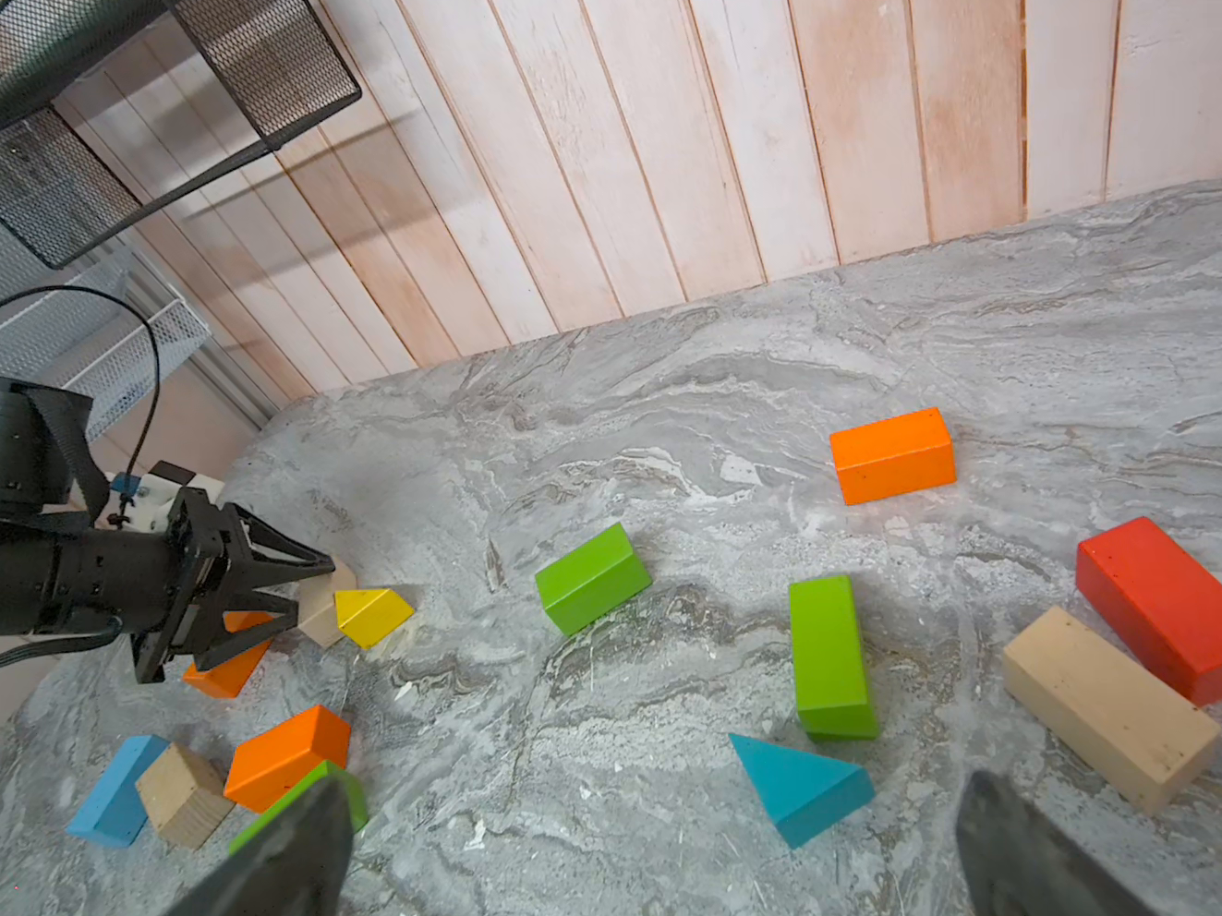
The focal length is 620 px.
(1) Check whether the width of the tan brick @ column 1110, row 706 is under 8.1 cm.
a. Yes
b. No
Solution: a
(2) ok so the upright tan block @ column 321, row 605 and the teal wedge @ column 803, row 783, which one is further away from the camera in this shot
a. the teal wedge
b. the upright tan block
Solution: b
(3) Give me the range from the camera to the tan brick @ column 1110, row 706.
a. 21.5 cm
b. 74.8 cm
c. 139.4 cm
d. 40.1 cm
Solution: a
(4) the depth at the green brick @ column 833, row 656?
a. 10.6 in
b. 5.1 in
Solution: a
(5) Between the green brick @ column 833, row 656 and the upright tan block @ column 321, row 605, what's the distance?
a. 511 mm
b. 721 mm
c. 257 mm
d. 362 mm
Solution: d
